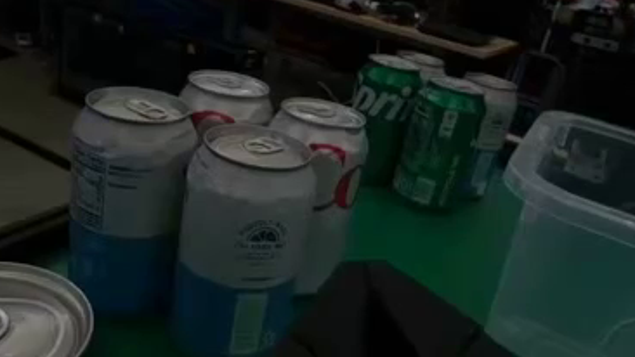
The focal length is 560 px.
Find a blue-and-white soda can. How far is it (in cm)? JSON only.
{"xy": [136, 141], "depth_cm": 29.0}
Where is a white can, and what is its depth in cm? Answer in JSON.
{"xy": [316, 122], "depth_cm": 34.2}
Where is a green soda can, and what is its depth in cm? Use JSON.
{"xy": [391, 82], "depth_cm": 54.7}
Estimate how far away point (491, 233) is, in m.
0.54
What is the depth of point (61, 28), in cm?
295.2
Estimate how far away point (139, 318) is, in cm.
33.6
